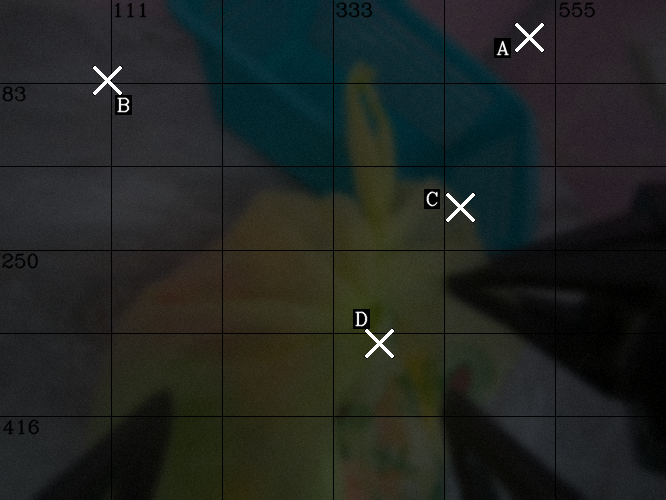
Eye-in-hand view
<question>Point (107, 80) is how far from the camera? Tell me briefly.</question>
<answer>10.0 in from the camera.</answer>
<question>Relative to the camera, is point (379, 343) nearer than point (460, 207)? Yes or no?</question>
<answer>Yes.</answer>
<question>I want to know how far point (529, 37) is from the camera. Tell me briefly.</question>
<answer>Maybe 25.3 in.</answer>
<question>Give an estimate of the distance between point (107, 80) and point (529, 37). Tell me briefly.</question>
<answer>Around 31.5 in, point to point.</answer>
